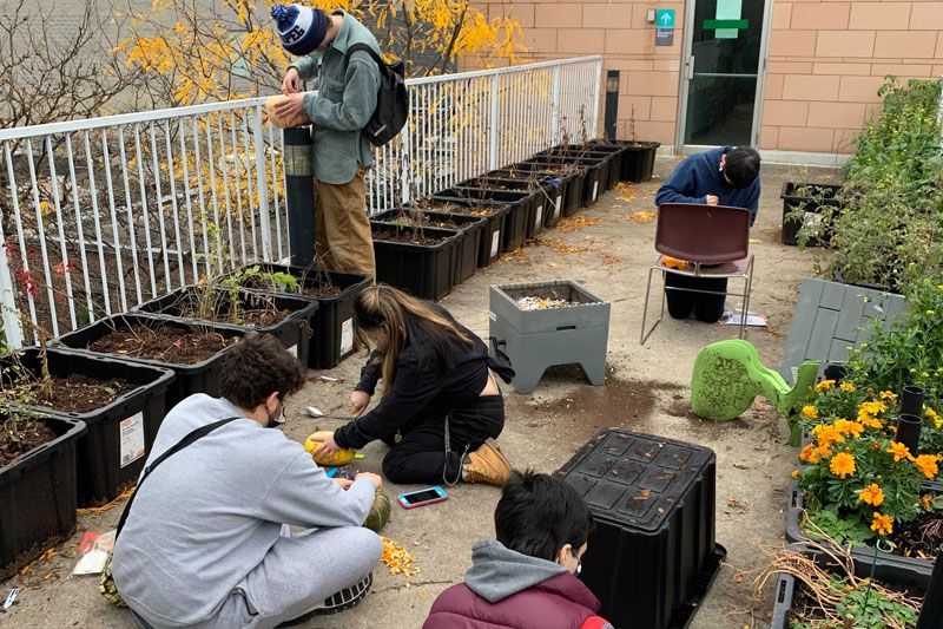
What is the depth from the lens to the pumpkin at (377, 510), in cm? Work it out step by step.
Edge pixels: (386, 494), (372, 530)
True span across the line of sight ~ 16.3 cm
Span in pixels = sqrt((386 - 372)**2 + (530 - 494)**2) = 39 px
Focal length ~ 850 px
Distance from the camera = focal length * true span / span in pixels = 850 * 16.3 / 39 = 355.3 cm
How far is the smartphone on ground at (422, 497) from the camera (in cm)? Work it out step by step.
Edge pixels: (398, 503), (446, 492)
True span across the line of sight ~ 22.2 cm
Span in pixels = sqrt((446 - 398)**2 + (503 - 492)**2) = 49 px
Distance from the camera = focal length * true span / span in pixels = 850 * 22.2 / 49 = 385.1 cm
